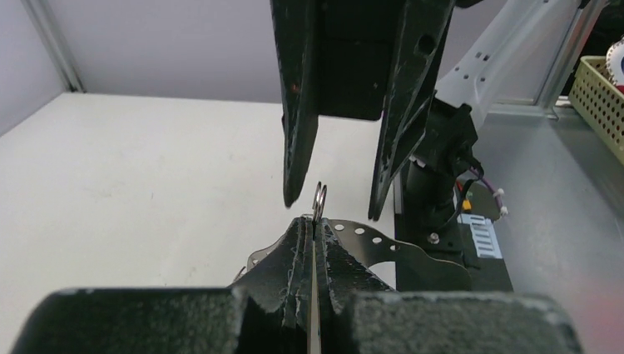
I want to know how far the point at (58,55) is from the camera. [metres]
0.746 m.
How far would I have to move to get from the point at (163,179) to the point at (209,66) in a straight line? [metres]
0.299 m.
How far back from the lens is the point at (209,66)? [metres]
0.739 m.
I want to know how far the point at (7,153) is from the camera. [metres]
0.611 m.
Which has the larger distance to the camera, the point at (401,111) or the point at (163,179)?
The point at (163,179).
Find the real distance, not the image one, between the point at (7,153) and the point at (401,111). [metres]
0.710 m.
